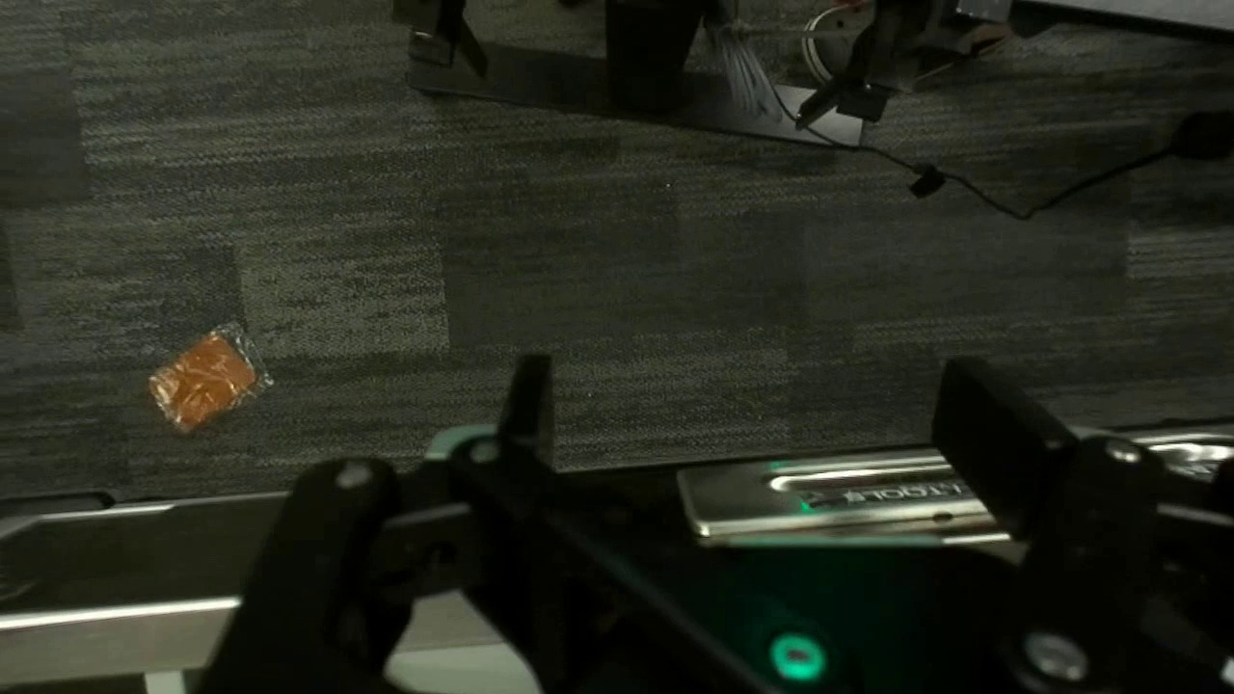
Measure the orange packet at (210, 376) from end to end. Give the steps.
True span ~ 18.9 cm
Opposite edges: (160, 409), (253, 350)
Apparent span = sqrt((253 - 160)**2 + (409 - 350)**2) = 110 px
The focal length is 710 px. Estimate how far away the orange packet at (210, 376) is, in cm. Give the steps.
Distance = focal length * true span / apparent span = 710 * 18.9 / 110 = 122.0 cm
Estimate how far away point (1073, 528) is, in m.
0.089
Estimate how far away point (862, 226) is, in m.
1.143
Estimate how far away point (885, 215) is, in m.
1.141
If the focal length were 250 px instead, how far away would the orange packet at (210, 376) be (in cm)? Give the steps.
Distance = focal length * true span / apparent span = 250 * 18.9 / 110 = 43.0 cm
